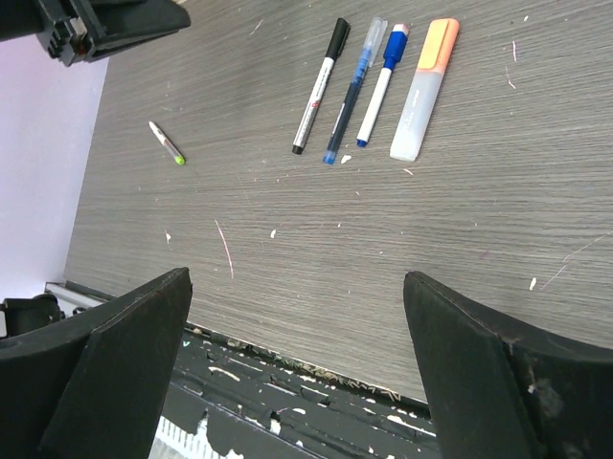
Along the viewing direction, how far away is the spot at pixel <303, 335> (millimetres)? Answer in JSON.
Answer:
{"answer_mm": 348}
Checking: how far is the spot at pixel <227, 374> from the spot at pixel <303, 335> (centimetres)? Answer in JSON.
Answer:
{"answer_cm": 10.8}
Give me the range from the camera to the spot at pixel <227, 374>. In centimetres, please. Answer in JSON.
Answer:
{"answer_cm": 39.6}
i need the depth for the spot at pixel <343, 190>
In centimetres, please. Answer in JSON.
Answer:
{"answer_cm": 34.7}
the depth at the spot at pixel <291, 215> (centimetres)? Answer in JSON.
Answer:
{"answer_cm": 38.0}
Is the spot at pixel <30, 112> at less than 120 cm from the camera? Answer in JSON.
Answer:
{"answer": true}
